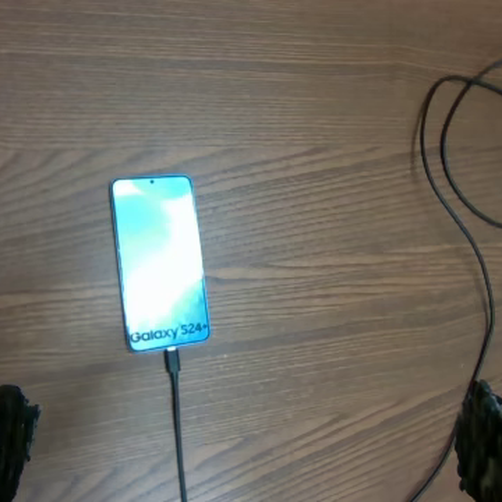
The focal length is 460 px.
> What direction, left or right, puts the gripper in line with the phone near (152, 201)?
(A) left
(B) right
(A)
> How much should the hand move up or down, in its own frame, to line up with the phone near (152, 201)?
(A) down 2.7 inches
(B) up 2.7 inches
(A)
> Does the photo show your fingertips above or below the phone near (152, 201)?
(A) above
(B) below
(B)
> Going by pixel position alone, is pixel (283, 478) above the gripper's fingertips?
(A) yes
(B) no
(B)
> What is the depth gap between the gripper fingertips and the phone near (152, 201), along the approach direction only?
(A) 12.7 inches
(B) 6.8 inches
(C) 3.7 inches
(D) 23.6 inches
(A)
